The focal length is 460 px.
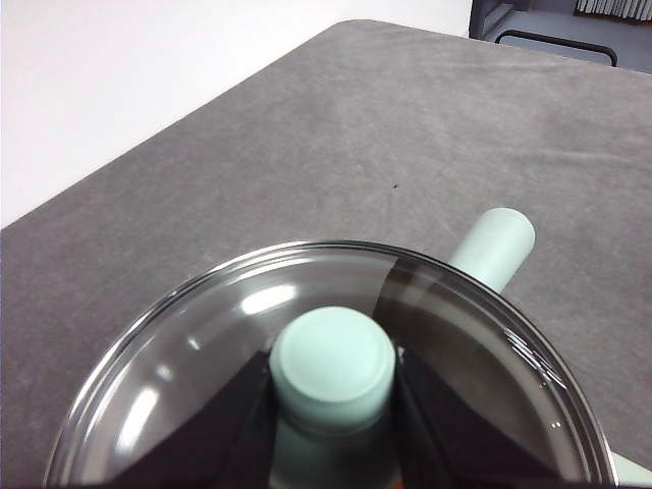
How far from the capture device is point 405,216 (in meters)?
0.426

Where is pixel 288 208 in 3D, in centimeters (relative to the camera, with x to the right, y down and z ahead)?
(-4.3, -3.5, 44.1)

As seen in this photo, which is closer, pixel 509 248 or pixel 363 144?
pixel 509 248

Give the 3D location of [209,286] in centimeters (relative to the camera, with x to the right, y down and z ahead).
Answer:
(-4.9, 1.7, 18.3)

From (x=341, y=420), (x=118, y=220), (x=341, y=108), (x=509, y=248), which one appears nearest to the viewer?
(x=341, y=420)

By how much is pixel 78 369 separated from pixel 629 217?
0.463 metres

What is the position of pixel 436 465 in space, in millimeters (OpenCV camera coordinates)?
(17, 37, 78)

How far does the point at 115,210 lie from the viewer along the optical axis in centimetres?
44.7

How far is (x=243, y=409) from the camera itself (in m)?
0.088

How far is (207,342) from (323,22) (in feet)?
2.233

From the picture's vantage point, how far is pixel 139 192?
466 millimetres

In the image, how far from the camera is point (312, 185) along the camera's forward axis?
18.27 inches

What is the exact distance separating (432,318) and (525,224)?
0.306 ft

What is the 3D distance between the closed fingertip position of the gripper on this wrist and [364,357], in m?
0.015

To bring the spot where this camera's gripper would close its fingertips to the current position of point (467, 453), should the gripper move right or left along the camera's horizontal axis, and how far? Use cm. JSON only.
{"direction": "right", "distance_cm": 2.0}

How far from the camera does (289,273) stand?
0.638 ft

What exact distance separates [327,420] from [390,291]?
0.309ft

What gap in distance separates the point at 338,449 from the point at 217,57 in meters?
0.568

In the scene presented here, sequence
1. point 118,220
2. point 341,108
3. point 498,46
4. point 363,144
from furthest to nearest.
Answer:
point 498,46 > point 341,108 > point 363,144 > point 118,220

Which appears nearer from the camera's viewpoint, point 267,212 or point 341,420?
point 341,420

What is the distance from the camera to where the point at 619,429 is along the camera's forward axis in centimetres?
28.3

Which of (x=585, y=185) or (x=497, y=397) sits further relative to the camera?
(x=585, y=185)

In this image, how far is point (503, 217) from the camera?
24.5 cm

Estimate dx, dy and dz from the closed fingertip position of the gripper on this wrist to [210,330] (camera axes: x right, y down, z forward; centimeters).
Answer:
(-4.9, 0.4, 5.7)

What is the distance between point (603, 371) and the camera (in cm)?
31.1

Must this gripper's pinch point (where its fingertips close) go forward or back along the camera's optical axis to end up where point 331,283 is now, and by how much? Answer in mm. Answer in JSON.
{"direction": "forward", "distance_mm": 72}

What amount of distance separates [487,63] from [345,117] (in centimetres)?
23.5
